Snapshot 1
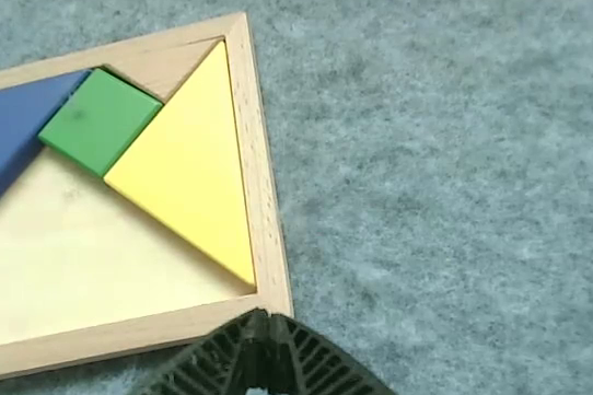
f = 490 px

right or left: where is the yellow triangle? left
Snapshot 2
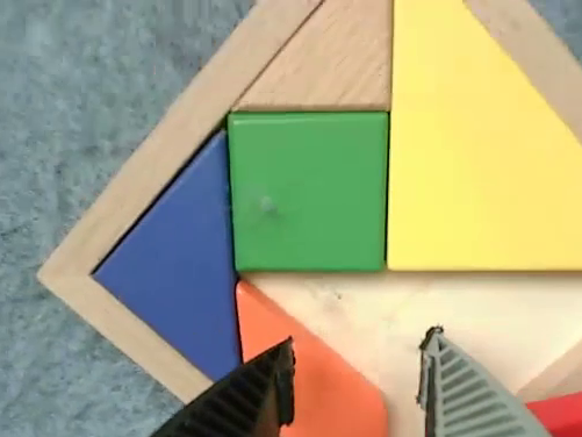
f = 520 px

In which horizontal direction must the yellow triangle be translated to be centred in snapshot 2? left
